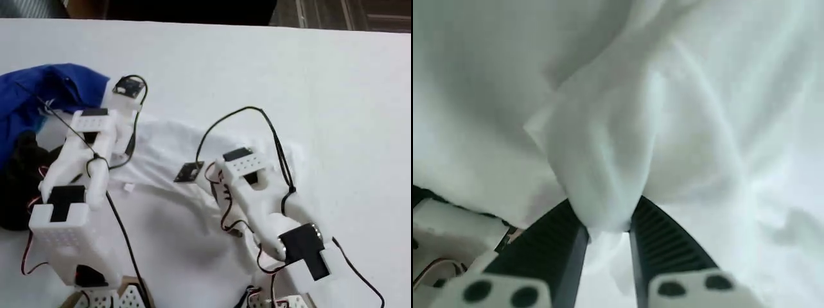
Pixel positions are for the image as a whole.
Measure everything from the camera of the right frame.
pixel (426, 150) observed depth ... 13.6 centimeters
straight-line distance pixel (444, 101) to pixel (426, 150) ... 3.6 centimeters
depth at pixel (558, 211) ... 11.1 centimeters
